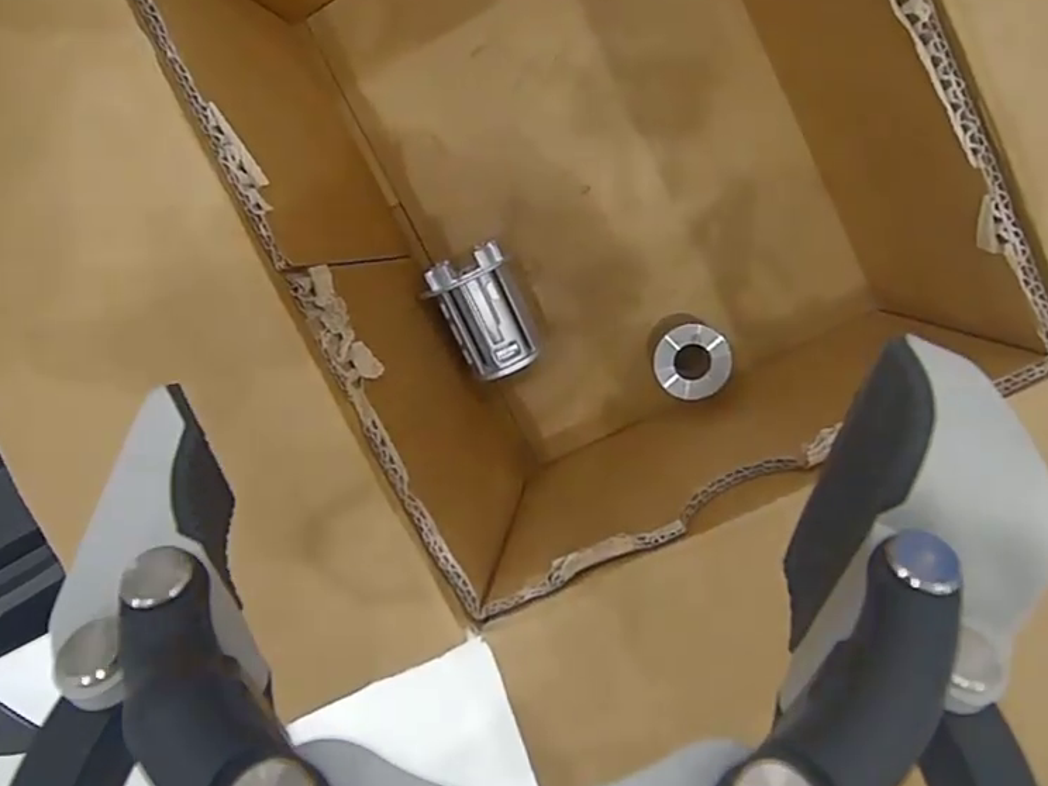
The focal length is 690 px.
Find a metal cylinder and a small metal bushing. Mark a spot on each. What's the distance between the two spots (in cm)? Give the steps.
Metal cylinder: pixel (483, 303), depth ≈ 34.7 cm
Small metal bushing: pixel (690, 361), depth ≈ 34.4 cm
Difference in the image plane ≈ 10.8 cm
Depth difference = 34.7 − 34.4 = 0.3 cm
Distance = √(difference in the image plane² + depth difference²) = √(10.8² + 0.3²) = 10.8 cm
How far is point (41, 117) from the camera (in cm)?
23.9
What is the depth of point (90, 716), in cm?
8.1
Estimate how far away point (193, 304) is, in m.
0.24
